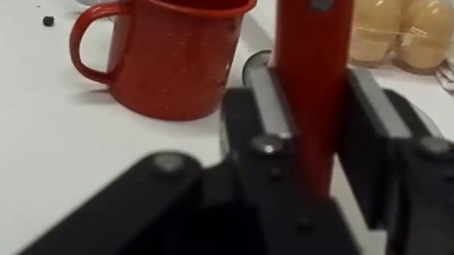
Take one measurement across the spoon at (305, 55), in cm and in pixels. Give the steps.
Physical size ≈ 1.8 cm
Opposite edges: (273, 52), (348, 60)
Size in pixels = √((348 − 273)² + (60 − 52)²) = 75 px
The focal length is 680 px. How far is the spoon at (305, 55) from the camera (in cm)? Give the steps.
Depth = focal length × physical size / size in pixels = 680 × 1.8 / 75 = 16.3 cm
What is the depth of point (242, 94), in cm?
16.3
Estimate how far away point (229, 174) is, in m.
0.129
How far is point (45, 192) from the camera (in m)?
0.345
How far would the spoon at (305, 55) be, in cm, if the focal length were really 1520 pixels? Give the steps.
Depth = focal length × physical size / size in pixels = 1520 × 1.8 / 75 = 36.5 cm
